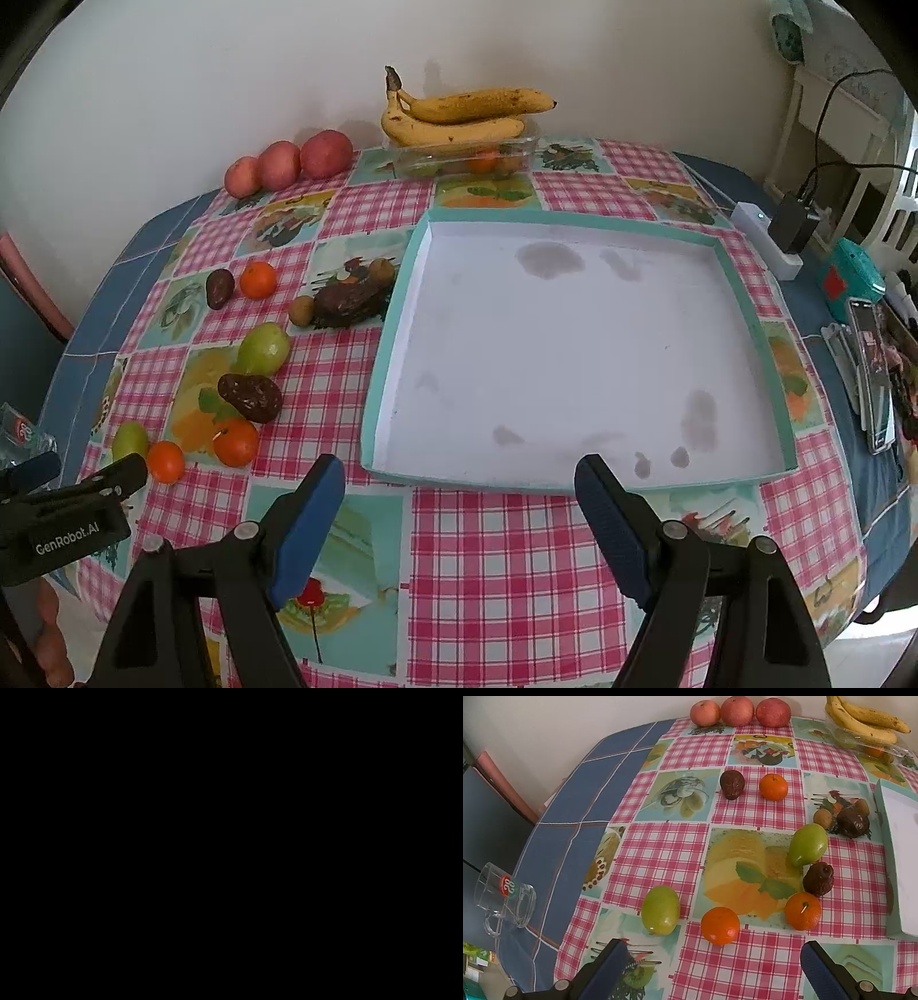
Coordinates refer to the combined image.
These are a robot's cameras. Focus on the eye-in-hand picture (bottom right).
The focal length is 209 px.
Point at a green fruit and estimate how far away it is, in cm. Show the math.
Location: (660, 909)
Endpoints: (657, 935), (664, 885)
Span in pixels = sqrt((664 - 657)^2 + (935 - 885)^2) = 50 px
Real span: about 4.9 cm
Depth = focal length * real span / span in pixels = 209 * 4.9 / 50 = 20.5 cm
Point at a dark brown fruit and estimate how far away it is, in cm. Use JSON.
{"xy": [818, 879], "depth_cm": 16.5}
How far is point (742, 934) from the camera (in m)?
0.199
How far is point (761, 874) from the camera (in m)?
0.222
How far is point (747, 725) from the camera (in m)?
0.368
